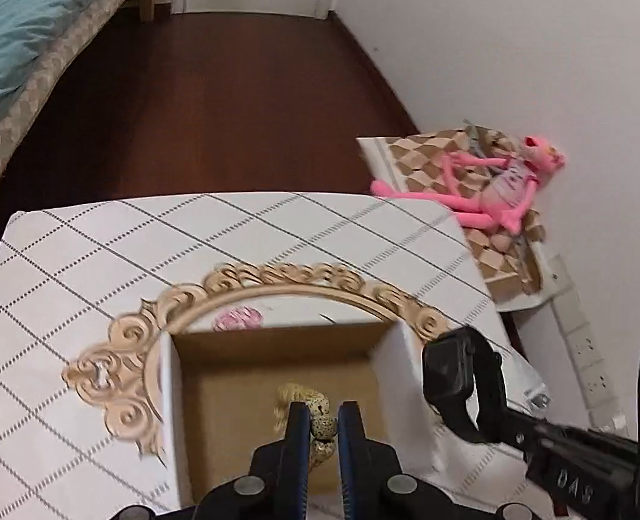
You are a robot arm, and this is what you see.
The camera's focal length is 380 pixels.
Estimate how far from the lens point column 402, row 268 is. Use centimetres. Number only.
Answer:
40.3
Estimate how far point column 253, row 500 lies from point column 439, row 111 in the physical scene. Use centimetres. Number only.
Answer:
129.1
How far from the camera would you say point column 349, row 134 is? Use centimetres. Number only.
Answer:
131.2
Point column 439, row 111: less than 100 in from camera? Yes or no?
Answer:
yes
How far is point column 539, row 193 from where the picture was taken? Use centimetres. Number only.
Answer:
77.8
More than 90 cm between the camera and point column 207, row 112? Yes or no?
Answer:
yes
